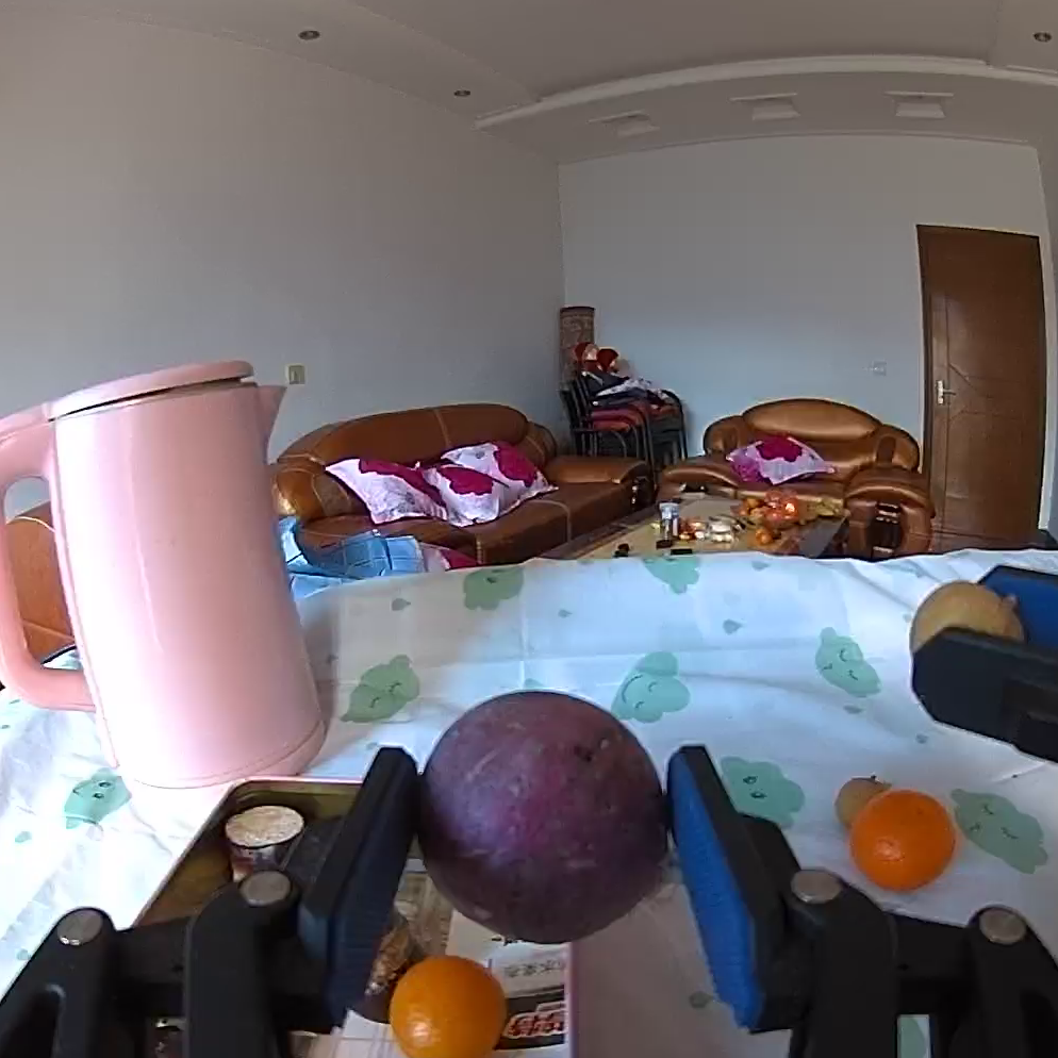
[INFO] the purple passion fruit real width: 43 millimeters
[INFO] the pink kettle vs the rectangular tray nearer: the rectangular tray
